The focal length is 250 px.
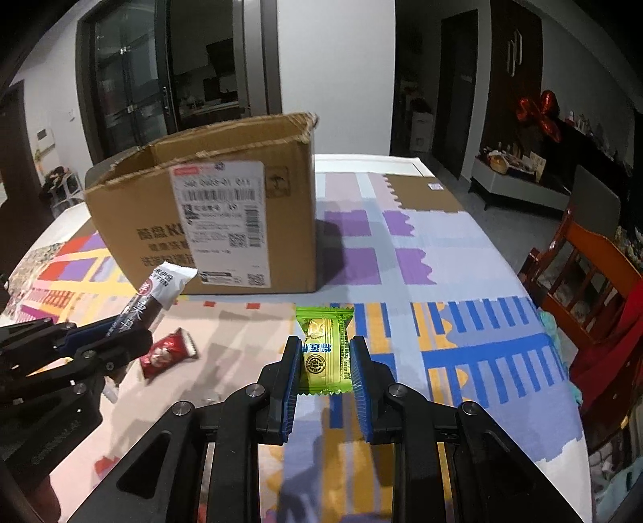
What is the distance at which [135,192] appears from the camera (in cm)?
15.3

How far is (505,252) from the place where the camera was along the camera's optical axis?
1.46m

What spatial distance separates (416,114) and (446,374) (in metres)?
3.51

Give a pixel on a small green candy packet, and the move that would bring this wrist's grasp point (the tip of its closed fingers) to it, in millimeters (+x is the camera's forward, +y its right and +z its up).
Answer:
[324, 350], offset (-14, -1, 2)

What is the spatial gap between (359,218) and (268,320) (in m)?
0.20

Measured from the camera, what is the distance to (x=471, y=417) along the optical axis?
0.193ft

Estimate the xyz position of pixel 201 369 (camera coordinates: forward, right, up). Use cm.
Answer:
(19.0, -11.0, -8.2)

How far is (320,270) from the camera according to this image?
10.88 inches

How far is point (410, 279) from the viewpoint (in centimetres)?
26.4

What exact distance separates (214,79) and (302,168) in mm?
3985

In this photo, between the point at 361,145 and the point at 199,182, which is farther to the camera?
the point at 361,145

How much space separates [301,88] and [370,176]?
3.158ft

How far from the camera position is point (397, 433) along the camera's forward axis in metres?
0.06

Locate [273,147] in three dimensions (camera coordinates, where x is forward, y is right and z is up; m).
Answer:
(0.143, -0.033, 0.084)

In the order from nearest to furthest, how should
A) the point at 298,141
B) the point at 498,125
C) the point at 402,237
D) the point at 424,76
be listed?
the point at 298,141 → the point at 402,237 → the point at 498,125 → the point at 424,76

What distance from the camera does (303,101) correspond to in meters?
1.06

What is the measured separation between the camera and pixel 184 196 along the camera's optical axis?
16.2 cm

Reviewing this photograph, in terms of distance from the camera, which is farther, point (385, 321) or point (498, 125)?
point (498, 125)
